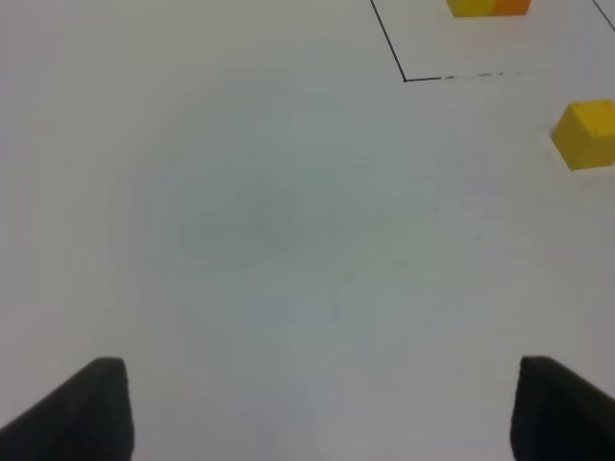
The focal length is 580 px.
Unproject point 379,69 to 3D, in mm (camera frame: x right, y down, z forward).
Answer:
(64, -138, 514)

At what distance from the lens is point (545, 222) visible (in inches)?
16.57

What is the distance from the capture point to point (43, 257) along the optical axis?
15.48 inches

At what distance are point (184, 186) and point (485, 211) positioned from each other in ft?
0.73

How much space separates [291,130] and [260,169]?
0.157 ft

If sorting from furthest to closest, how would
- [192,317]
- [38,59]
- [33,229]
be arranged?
[38,59]
[33,229]
[192,317]

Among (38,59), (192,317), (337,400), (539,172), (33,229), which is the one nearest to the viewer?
(337,400)

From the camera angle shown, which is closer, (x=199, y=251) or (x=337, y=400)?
(x=337, y=400)

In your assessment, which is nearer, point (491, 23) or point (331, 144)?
point (331, 144)

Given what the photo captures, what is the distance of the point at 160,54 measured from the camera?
1.701 ft

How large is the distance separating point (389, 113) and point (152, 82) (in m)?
0.20

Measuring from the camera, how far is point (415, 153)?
45.6 cm

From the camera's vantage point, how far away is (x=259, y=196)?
42.8 cm

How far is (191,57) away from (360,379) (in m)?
0.32

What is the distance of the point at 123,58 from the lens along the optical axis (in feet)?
1.69

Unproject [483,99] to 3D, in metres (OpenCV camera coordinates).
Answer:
(0.149, -0.108, 0.495)

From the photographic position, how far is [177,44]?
1.729 feet

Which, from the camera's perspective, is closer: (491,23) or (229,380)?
(229,380)

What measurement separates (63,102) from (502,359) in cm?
38.6

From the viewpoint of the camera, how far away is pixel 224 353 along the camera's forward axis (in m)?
0.36

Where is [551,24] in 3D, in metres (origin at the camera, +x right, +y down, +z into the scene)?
(0.232, -0.192, 0.559)

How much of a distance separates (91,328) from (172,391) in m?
0.07

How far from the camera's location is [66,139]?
18.00 inches
